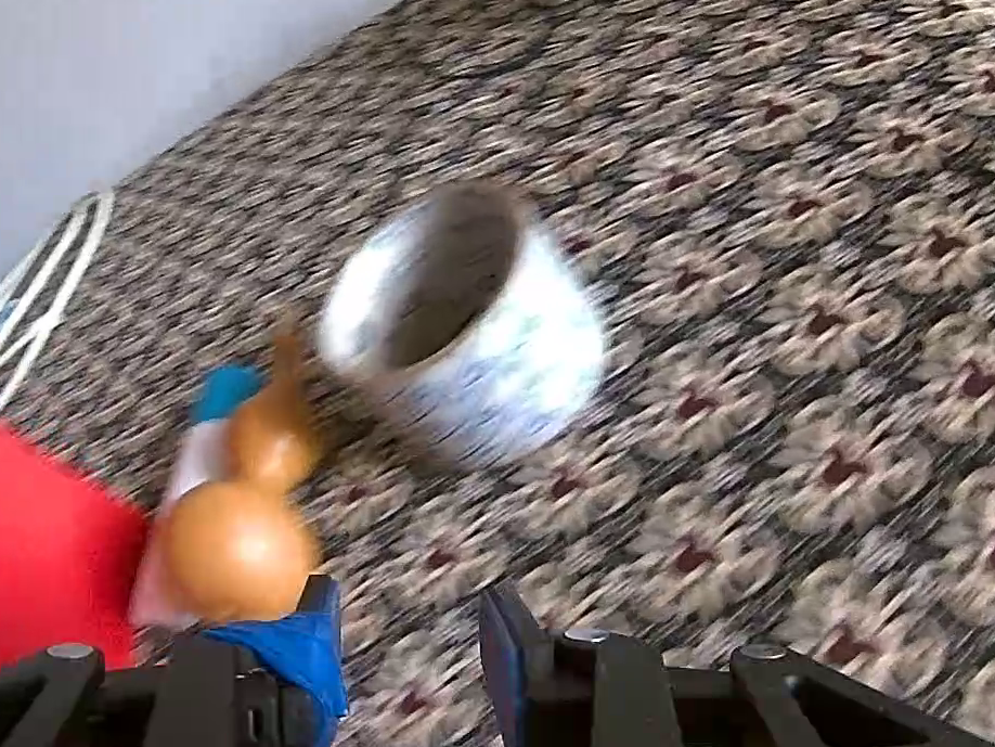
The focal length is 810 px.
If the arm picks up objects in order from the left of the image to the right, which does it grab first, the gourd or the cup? the gourd
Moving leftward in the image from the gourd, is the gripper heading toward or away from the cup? away from
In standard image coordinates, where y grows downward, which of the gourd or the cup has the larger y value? the gourd
